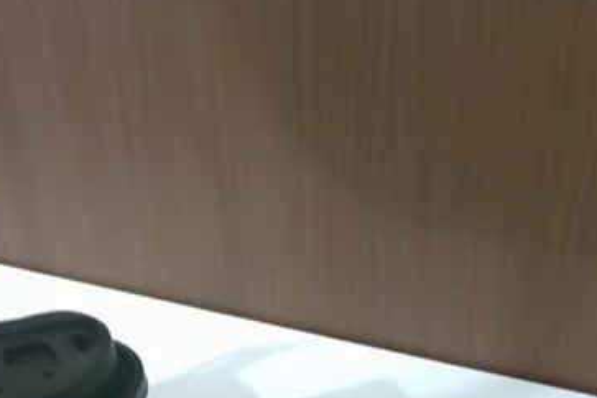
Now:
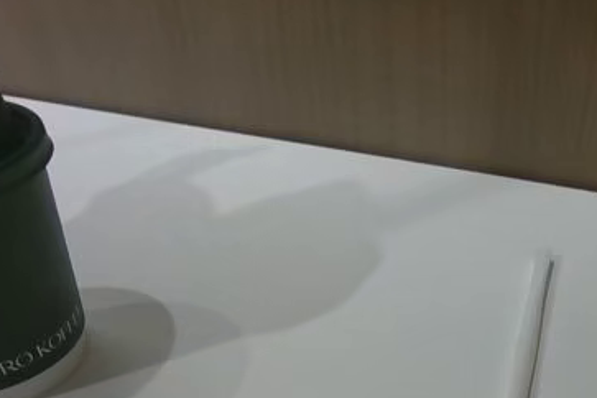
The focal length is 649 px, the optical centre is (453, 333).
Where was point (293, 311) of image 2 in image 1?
out of view
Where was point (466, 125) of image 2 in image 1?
[492, 334]
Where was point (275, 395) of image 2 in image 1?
out of view
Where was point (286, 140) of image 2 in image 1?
[325, 335]
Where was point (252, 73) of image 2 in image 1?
[300, 278]
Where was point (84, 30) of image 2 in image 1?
[153, 233]
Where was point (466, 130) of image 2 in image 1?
[492, 338]
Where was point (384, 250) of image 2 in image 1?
out of view
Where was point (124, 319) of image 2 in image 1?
out of view
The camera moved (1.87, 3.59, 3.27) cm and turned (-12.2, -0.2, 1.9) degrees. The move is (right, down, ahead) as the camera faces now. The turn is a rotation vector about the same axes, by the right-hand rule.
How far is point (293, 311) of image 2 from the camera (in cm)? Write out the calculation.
Same point in image 1: out of view, so can't triangulate
Depth by eye ≈ 30.1 cm
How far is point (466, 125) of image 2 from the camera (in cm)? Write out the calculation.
Same point in image 1: (492, 334)
Lens distortion: small
Corrected for the turn = (492, 334) rotated by (12.2, 0.2, -1.9) degrees = (493, 192)
Shift in y = 192 - 125 = 67 px
Pixels from centre = 192 - 333 = -141 px
Depth = (focal length · move down - pixels from centre · move ahead) / shift = (649 · 3.59 - (-141) · 3.27) / 67 = (2329.91 - (-461.07)) / 67 = 2790.98 / 67 = 41.7 cm
